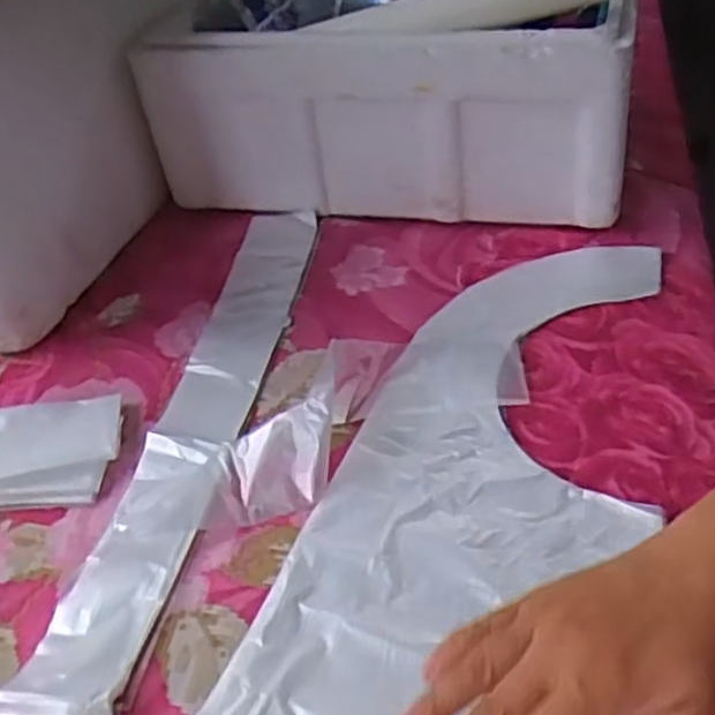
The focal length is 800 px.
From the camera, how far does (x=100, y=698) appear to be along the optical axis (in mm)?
388

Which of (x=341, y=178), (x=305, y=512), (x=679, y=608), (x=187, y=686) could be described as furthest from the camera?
(x=341, y=178)

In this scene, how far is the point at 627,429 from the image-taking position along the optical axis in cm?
47.4

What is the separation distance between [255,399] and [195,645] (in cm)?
16.9

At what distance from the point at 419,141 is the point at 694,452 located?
0.302m

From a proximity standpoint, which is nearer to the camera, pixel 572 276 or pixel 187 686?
pixel 187 686

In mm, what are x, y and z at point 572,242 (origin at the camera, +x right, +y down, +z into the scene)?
(170, -91, 618)

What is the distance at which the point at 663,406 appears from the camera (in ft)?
1.586

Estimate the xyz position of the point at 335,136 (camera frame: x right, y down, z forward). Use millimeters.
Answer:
(-16, -171, 615)

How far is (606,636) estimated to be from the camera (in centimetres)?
31.0

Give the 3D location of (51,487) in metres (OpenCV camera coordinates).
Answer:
(-0.179, 0.076, 0.488)

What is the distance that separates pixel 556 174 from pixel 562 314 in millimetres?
116

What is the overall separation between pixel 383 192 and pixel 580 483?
0.299m

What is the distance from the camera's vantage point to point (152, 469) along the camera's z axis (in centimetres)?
49.7

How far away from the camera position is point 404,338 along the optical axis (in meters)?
0.570

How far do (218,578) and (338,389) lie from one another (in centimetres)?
14.2

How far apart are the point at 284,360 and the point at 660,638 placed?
32.1 cm

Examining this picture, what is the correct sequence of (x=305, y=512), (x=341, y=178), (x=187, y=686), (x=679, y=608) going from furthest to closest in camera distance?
(x=341, y=178)
(x=305, y=512)
(x=187, y=686)
(x=679, y=608)

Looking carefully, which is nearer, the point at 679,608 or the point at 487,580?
the point at 679,608

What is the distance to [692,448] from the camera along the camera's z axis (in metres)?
0.459

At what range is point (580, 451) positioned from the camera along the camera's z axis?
18.43 inches

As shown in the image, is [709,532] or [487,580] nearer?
[709,532]

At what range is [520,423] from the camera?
489mm
